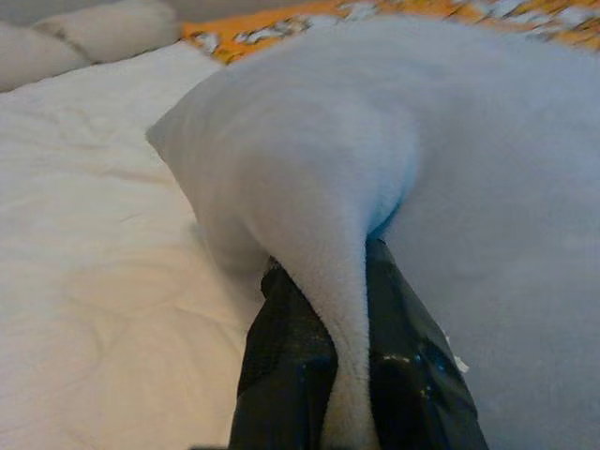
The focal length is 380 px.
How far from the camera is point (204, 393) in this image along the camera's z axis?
0.257 metres

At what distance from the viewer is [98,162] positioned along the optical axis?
51.3cm

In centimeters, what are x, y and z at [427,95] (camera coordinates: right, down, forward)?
(4.0, -4.2, 12.2)

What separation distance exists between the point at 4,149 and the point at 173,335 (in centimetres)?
45.6

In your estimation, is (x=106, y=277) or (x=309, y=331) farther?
(x=106, y=277)

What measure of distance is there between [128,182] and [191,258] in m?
0.178

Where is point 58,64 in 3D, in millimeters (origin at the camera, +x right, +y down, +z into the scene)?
(-528, -349, 819)

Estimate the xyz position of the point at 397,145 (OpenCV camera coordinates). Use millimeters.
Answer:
(24, -21, 100)

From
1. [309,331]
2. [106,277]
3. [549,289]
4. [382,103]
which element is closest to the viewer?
[309,331]

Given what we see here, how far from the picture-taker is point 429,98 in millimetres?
121

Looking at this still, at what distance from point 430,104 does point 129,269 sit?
0.316 metres

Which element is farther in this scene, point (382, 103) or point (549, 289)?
point (382, 103)

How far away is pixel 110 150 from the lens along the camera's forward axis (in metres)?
0.538

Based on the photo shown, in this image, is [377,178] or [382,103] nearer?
[377,178]

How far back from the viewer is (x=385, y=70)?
132 millimetres

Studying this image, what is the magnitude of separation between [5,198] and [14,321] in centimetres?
21.7

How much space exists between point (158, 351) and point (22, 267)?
18.0 cm

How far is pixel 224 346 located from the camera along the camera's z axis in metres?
0.285

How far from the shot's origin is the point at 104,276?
1.134 ft

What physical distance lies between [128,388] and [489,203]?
26.0 cm

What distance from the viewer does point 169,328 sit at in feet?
0.981

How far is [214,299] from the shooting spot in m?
0.321

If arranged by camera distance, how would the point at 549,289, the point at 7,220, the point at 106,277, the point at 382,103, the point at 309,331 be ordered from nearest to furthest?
the point at 309,331
the point at 549,289
the point at 382,103
the point at 106,277
the point at 7,220
